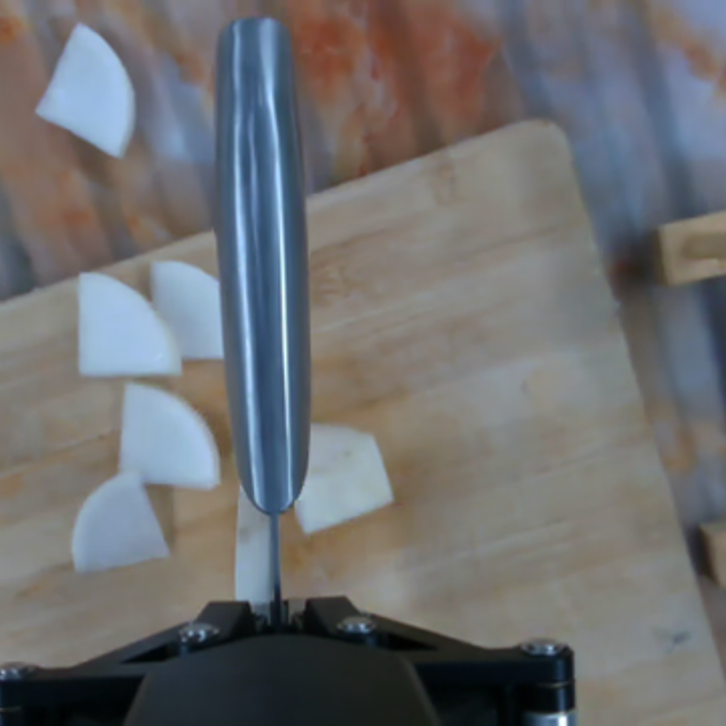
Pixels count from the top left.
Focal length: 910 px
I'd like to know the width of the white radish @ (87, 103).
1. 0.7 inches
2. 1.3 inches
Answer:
2
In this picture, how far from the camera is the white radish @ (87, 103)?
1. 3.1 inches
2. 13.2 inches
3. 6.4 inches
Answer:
2
